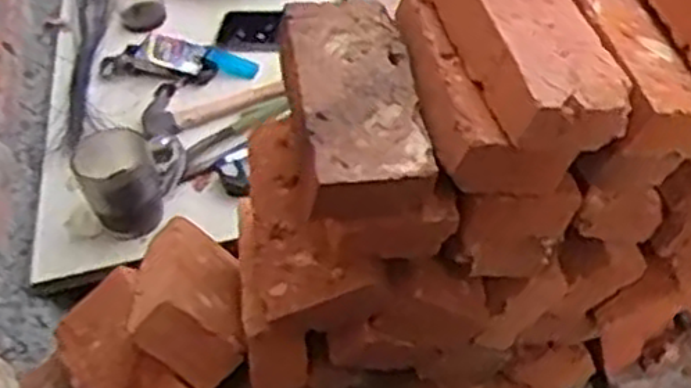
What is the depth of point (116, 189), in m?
0.882
